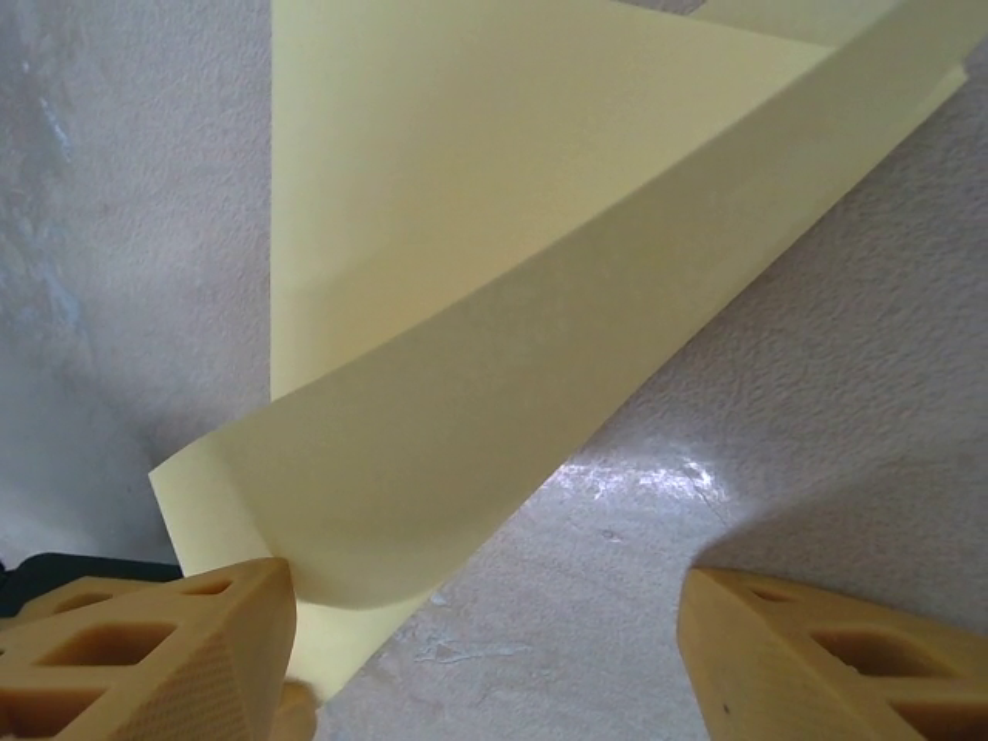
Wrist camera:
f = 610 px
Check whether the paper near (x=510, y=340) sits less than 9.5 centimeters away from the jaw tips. Yes
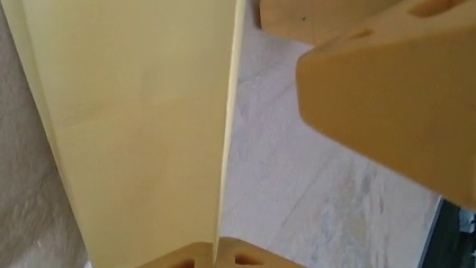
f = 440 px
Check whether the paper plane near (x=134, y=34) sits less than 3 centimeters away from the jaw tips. No
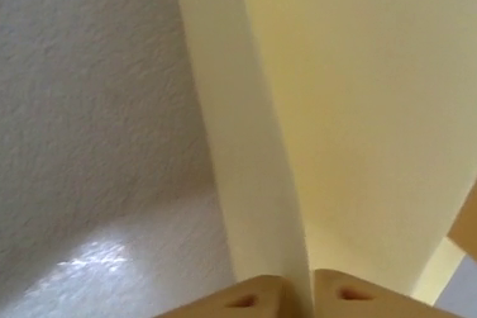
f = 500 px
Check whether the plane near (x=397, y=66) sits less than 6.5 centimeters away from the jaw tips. Yes
